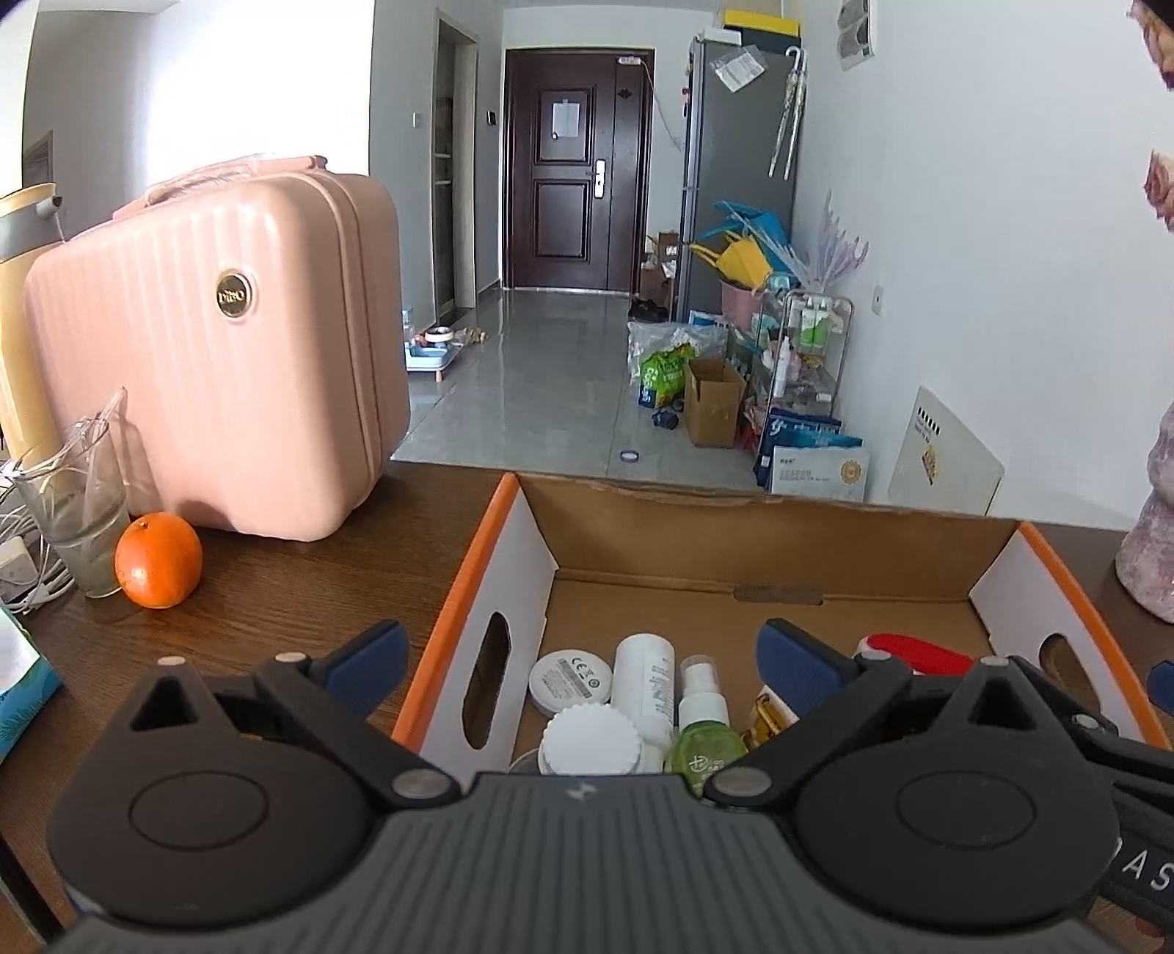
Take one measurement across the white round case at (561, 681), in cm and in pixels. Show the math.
Real size ≈ 4.1 cm
Edges: (529, 689), (611, 669)
Apparent size = √((611 − 529)² + (689 − 669)²) = 84 px
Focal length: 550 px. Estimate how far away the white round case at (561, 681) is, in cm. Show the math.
Distance = focal length × real size ÷ apparent size = 550 × 4.1 ÷ 84 = 26.8 cm
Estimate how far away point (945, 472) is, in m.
1.04
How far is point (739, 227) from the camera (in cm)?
222.2
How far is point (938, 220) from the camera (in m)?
1.05
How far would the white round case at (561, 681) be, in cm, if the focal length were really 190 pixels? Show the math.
Distance = focal length × real size ÷ apparent size = 190 × 4.1 ÷ 84 = 9.3 cm
